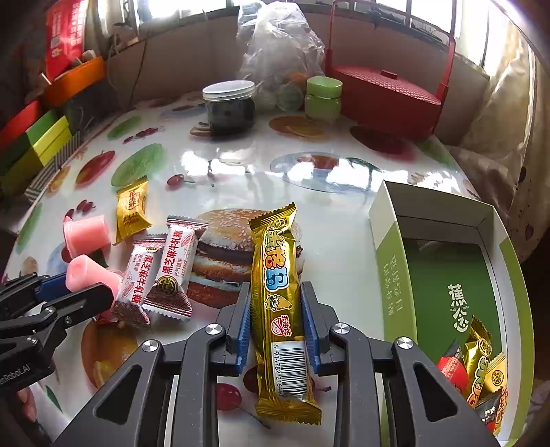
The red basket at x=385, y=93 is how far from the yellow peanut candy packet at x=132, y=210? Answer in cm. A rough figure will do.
around 34 centimetres

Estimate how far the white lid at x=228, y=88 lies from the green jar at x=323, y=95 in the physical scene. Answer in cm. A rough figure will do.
around 13 centimetres

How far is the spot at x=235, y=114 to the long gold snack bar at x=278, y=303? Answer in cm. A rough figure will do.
around 24 centimetres

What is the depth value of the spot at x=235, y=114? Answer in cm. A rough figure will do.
around 24 centimetres

